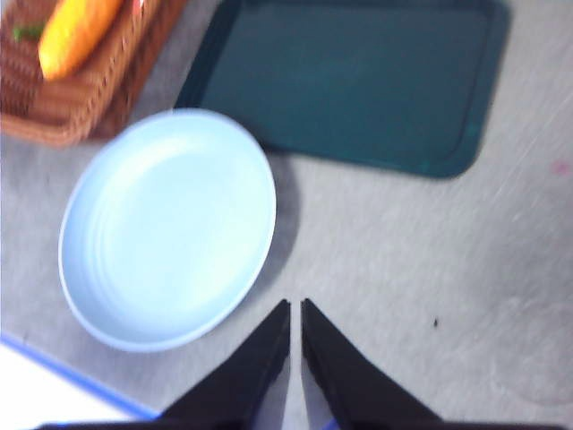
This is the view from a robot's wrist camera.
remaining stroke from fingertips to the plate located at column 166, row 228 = 22 cm
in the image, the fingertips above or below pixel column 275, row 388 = above
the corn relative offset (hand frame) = left: 21 cm; up: 10 cm; forward: 33 cm
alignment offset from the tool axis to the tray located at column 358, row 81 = right: 5 cm; up: 5 cm
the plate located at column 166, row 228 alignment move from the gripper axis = left: 11 cm; down: 7 cm
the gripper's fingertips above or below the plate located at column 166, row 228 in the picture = below
